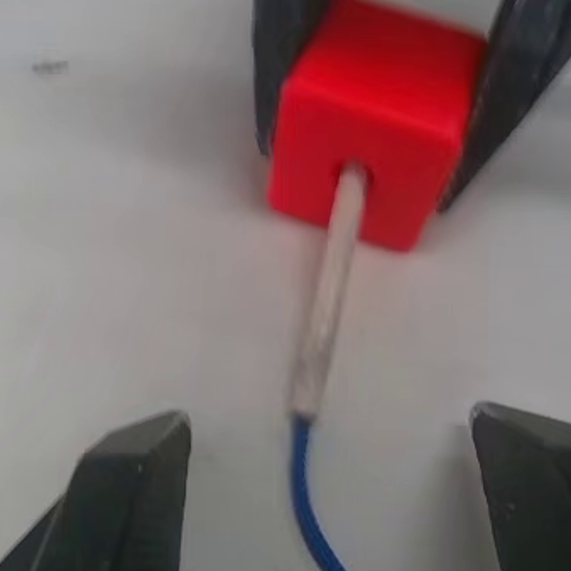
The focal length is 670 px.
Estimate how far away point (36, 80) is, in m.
0.14
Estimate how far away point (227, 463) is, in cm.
10.0
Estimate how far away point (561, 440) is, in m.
0.08
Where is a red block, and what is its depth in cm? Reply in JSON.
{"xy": [377, 97], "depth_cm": 10.1}
